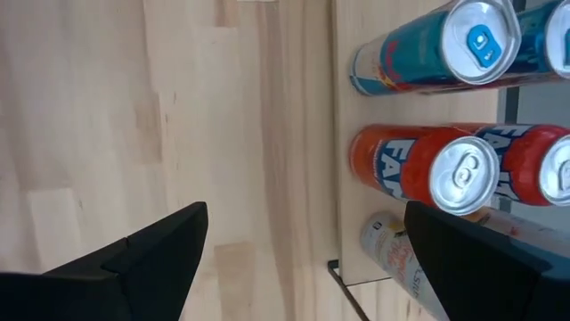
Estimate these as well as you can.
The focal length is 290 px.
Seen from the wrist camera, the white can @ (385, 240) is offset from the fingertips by 0.090 m to the right.
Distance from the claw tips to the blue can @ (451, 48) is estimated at 0.135 m.
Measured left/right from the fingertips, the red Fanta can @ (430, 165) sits 0.087 m to the right.
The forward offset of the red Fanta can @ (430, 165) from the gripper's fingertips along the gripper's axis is 0.081 m.
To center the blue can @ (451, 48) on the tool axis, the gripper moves 0.088 m to the right and 0.059 m up.
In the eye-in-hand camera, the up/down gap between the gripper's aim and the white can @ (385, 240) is 0.114 m down.
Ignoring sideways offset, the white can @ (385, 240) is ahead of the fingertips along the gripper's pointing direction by 0.141 m.
